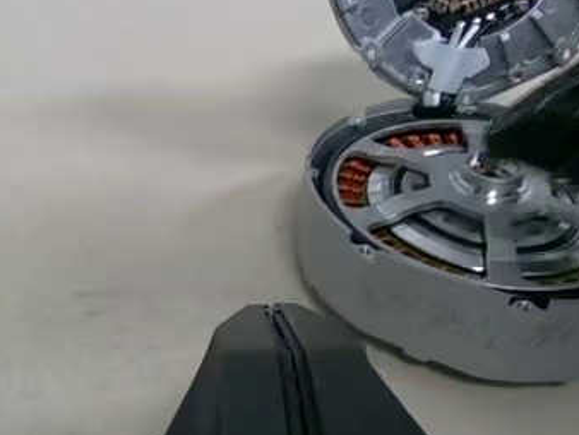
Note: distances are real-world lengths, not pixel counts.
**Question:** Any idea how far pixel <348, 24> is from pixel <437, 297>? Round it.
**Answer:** 9 cm

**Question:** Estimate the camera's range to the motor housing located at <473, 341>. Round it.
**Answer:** 15 cm

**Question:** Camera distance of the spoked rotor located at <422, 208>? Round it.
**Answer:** 17 cm

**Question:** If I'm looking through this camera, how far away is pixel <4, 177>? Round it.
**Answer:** 21 cm

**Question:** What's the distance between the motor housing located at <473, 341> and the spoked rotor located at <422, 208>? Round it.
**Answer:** 4 cm

